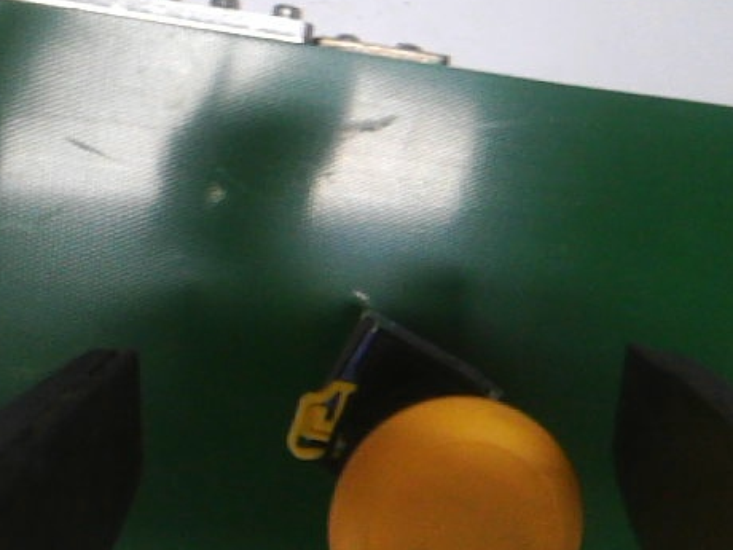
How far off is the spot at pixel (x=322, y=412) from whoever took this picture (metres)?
approximately 0.167m

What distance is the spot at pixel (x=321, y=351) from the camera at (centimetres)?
approximately 19.1cm

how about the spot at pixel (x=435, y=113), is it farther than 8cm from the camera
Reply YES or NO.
YES

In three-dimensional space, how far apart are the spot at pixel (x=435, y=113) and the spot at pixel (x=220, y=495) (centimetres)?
approximately 10.5cm

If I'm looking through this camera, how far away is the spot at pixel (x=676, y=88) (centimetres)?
approximately 25.7cm

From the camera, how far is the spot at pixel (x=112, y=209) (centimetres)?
approximately 18.1cm

